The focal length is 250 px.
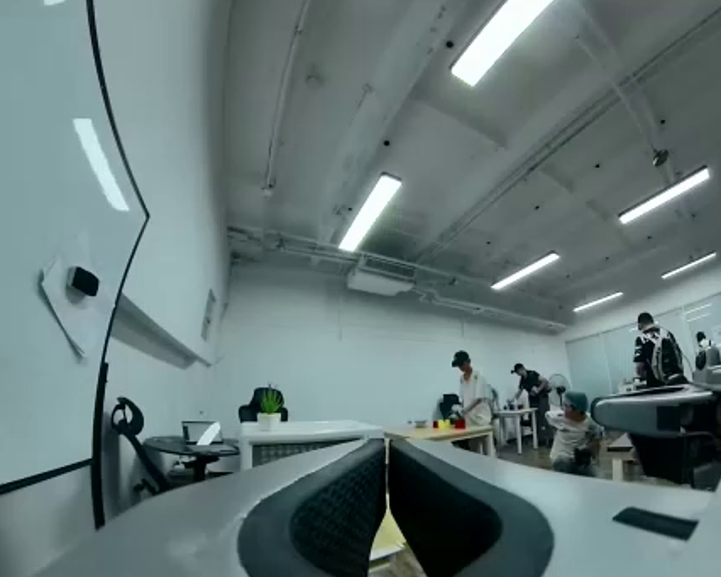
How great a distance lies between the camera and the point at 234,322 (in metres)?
3.415

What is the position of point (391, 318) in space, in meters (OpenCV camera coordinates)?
(0.529, 0.514, 4.281)

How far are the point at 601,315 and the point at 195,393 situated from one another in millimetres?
8061

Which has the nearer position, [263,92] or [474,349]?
[263,92]

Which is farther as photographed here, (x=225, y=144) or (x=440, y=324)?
(x=440, y=324)

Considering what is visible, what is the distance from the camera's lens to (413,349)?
164.70 inches

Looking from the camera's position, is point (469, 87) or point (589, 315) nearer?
point (469, 87)

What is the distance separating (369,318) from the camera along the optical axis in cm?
414.0

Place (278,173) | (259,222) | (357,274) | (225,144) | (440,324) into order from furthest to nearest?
(440,324)
(357,274)
(259,222)
(278,173)
(225,144)

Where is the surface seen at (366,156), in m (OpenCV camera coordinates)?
(0.044, -1.291, 2.385)

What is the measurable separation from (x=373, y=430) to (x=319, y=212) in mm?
2902

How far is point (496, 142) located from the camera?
2.287 m

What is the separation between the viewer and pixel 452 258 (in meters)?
4.335

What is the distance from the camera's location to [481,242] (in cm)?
396.1

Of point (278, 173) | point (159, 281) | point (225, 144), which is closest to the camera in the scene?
point (159, 281)

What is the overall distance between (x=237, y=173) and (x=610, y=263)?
23.037 feet

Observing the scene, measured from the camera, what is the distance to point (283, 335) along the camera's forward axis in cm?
358.4

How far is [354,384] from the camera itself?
363.6 centimetres

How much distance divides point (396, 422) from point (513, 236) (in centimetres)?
356.4

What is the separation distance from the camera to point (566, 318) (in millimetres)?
5625

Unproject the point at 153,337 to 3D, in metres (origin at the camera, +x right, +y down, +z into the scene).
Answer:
(-1.515, 0.321, 1.582)

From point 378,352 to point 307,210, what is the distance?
235.0 cm

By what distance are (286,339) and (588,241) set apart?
549.1 centimetres
